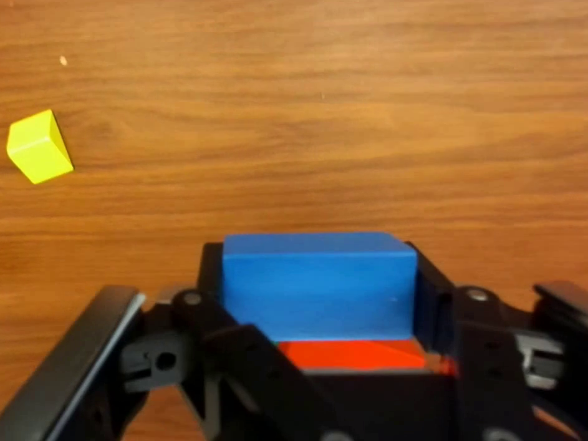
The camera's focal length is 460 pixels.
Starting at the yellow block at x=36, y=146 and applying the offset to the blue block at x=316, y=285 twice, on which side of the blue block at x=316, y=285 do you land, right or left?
right

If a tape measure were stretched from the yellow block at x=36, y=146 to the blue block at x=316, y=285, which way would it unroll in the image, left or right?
right

